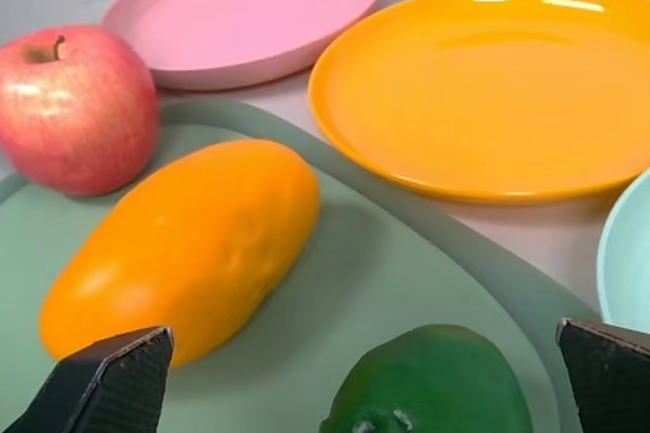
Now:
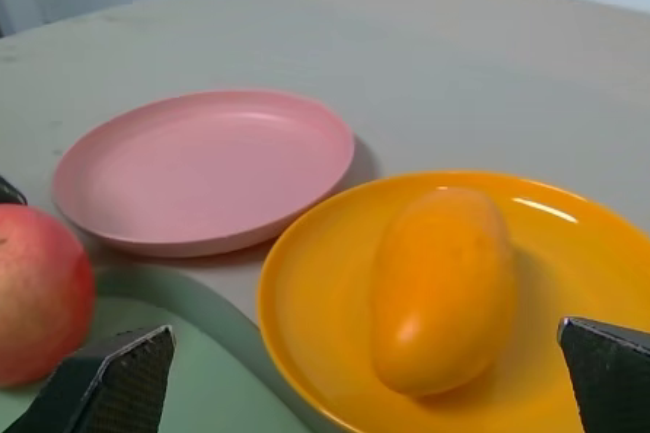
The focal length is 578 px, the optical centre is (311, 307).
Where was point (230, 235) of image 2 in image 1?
[274, 58]
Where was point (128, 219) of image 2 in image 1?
[175, 64]
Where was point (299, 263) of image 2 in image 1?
[341, 75]
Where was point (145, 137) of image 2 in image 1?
[177, 1]
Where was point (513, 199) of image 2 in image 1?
out of view
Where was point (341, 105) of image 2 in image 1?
out of view
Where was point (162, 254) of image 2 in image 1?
[212, 85]
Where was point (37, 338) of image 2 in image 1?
[116, 136]
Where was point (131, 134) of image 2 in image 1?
out of view
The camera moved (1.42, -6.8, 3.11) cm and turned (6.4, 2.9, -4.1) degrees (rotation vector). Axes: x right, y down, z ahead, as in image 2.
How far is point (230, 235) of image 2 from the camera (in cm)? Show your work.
Match in image 1: (274, 58)
Lens distortion: small
With the camera's turn undone = (274, 58) rotated by (-6.4, -2.9, 4.1) degrees = (262, 128)
Parallax in y = 128 - 235 = -107 px
Pixels from centre = 128 - 307 = -179 px
Depth = (focal length * move down - pixels from centre * move ahead) / parallax = (578 * (-6.8) - (-179) * 3.11) / (-107) = (-3930.4 - (-556.69)) / (-107) = -3373.71 / (-107) = 31.5 cm
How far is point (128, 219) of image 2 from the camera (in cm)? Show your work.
Match in image 1: (175, 64)
Lens distortion: small
With the camera's turn undone = (175, 64) rotated by (-6.4, -2.9, 4.1) degrees = (165, 125)
Parallax in y = 125 - 219 = -94 px
Pixels from centre = 125 - 307 = -182 px
Depth = (focal length * move down - pixels from centre * move ahead) / parallax = (578 * (-6.8) - (-182) * 3.11) / (-94) = (-3930.4 - (-566.02)) / (-94) = -3364.38 / (-94) = 35.8 cm
